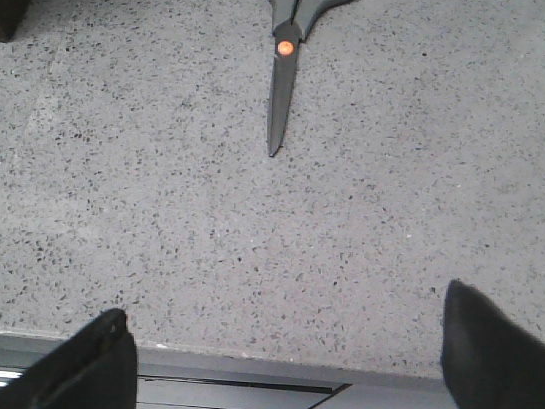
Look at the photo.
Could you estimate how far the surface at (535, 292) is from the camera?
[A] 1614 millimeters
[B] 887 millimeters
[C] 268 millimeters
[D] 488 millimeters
C
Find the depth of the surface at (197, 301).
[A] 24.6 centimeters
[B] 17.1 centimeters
A
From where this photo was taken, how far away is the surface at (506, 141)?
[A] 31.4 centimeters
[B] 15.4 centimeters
A
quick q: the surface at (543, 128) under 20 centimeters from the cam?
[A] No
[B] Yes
A
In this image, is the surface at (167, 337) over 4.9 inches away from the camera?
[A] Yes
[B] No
A
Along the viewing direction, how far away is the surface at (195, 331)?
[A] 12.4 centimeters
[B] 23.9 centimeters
B
